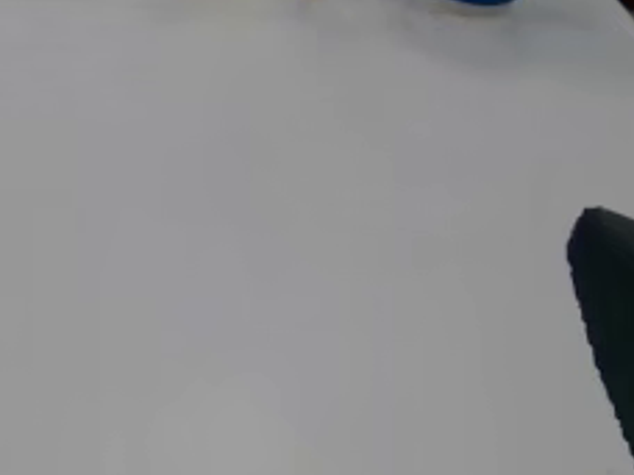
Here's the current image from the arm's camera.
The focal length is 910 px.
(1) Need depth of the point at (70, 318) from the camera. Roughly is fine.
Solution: 30 cm
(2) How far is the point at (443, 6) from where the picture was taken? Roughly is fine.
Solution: 54 cm
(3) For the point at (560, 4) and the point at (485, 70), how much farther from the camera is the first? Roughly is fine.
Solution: 8 cm
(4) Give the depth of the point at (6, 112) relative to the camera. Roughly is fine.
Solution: 38 cm
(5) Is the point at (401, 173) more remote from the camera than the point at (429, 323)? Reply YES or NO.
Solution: YES
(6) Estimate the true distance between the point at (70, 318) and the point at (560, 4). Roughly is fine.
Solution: 39 cm
